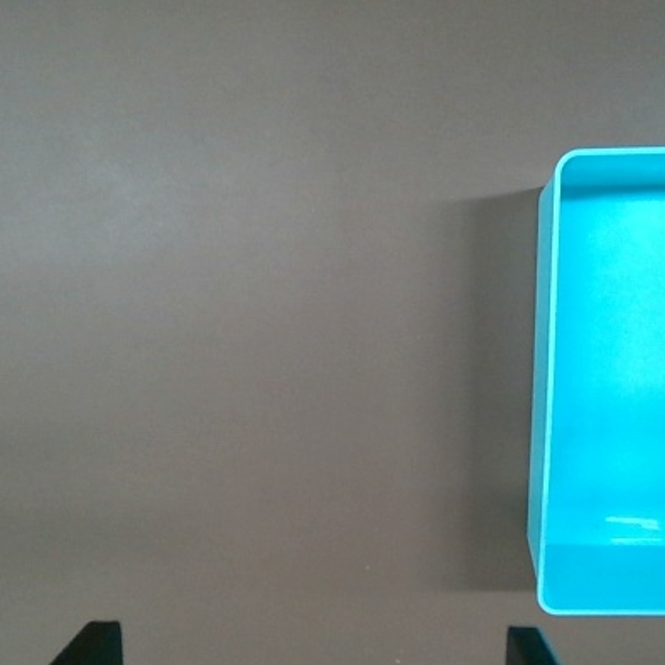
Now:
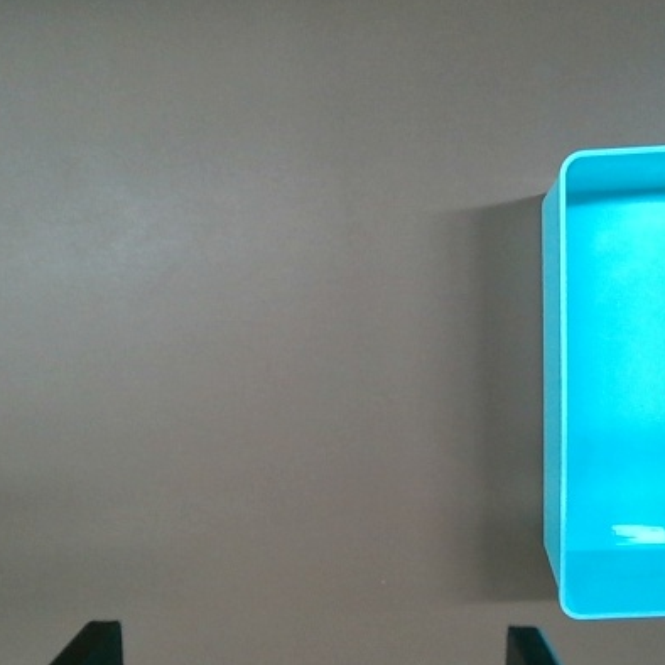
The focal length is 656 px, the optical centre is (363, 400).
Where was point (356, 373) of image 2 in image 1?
[347, 362]
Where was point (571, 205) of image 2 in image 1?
[567, 200]
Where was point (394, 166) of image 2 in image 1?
[390, 153]
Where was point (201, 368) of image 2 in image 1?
[192, 351]
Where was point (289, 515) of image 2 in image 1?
[276, 499]
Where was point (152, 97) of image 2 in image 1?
[147, 74]
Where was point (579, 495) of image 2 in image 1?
[564, 489]
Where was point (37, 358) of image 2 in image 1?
[29, 336]
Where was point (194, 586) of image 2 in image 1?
[182, 565]
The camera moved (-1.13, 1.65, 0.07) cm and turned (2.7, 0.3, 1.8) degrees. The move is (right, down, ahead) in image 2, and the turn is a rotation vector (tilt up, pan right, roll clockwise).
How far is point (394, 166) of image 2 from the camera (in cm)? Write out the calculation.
In image 1: (390, 153)
Lens distortion: small
Corrected for the turn = (390, 153) rotated by (-2.7, -0.3, -1.8) degrees = (379, 187)
Parallax in y = 187 − 166 = 21 px
Pixels from centre = 187 − 400 = -213 px
Depth = (focal length × move down − pixels from centre × move ahead) ÷ parallax = (656 × 1.65 − (-213) × 0.07) ÷ 21 = (1082.4 − (-14.91)) ÷ 21 = 1097.31 ÷ 21 = 52.3 cm
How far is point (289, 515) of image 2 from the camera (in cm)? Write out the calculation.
In image 1: (276, 499)
Lens distortion: small
Corrected for the turn = (276, 499) rotated by (-2.7, -0.3, -1.8) degrees = (275, 534)
Parallax in y = 534 − 515 = 19 px
Pixels from centre = 534 − 400 = 134 px
Depth = (focal length × move down − pixels from centre × move ahead) ÷ parallax = (656 × 1.65 − 134 × 0.07) ÷ 19 = (1082.4 − 9.38) ÷ 19 = 1073.02 ÷ 19 = 56.5 cm
